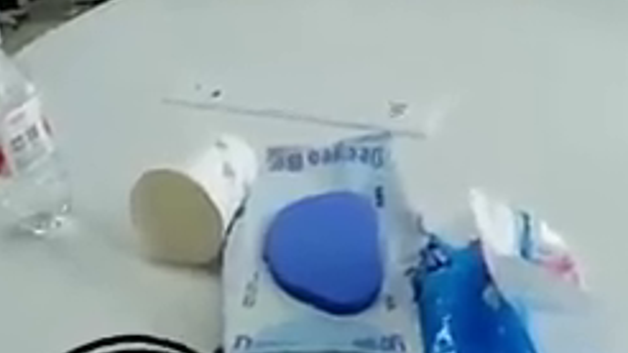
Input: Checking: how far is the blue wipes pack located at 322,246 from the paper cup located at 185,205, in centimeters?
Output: I get 9.4 cm.
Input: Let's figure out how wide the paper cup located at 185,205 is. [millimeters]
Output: It measures about 67 mm.
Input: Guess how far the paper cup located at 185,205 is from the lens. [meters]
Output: About 0.348 m.
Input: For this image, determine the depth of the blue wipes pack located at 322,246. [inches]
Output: Looks like 13.7 in.
